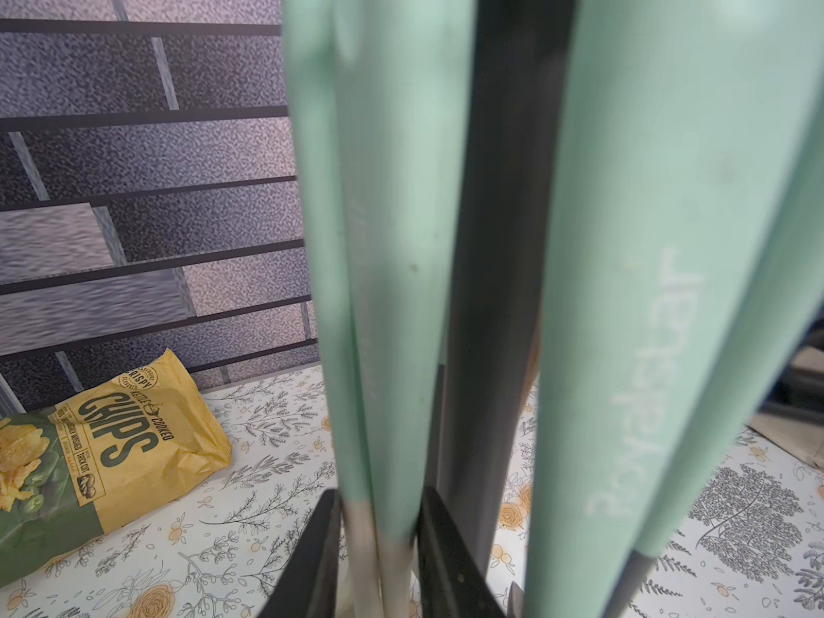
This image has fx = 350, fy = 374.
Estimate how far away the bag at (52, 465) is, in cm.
37.5
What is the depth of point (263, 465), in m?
0.445
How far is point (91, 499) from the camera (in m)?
0.348
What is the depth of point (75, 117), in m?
0.405
